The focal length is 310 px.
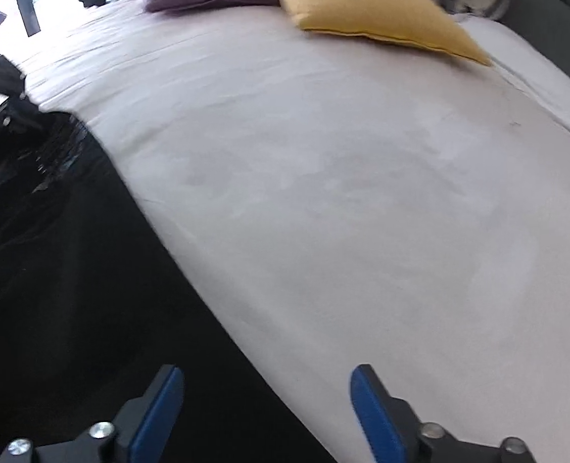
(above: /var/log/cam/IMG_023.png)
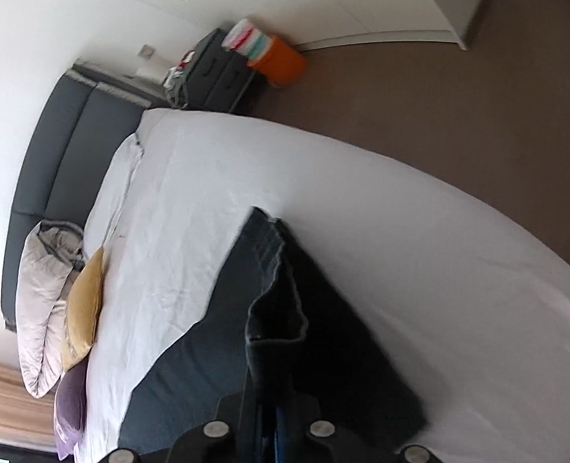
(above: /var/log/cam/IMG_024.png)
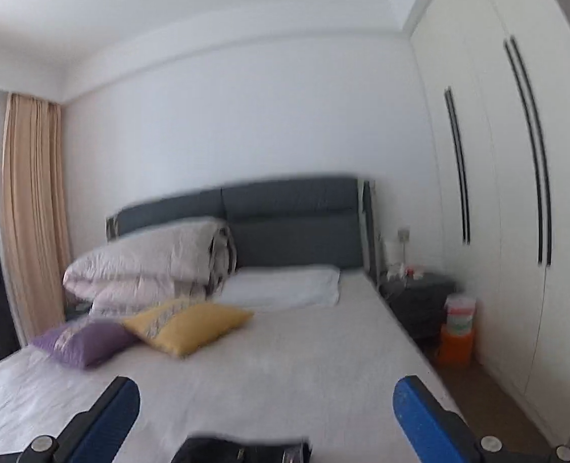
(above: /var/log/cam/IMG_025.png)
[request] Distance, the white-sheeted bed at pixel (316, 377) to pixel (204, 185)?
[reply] 1825 mm
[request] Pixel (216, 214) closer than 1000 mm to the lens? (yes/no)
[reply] no
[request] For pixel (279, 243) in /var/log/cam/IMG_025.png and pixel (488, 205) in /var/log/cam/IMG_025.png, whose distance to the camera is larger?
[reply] pixel (279, 243) in /var/log/cam/IMG_025.png
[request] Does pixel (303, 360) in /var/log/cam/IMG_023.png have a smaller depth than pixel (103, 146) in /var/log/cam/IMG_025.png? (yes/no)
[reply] yes
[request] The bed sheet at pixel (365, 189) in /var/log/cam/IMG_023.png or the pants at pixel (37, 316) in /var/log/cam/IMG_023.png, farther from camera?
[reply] the bed sheet
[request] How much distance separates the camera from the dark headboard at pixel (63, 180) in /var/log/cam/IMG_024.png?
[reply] 1385 mm
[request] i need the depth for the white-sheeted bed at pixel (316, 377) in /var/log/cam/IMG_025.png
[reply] 772 mm
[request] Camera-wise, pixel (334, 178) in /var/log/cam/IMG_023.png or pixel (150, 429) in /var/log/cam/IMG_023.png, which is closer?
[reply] pixel (150, 429) in /var/log/cam/IMG_023.png
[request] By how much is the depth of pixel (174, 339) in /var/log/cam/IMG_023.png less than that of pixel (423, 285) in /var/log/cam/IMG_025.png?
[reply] 1662 mm
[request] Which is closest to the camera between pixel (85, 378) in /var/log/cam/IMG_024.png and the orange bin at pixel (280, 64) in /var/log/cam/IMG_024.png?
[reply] pixel (85, 378) in /var/log/cam/IMG_024.png
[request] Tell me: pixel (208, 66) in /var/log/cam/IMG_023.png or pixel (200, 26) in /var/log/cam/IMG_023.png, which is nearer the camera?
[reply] pixel (208, 66) in /var/log/cam/IMG_023.png
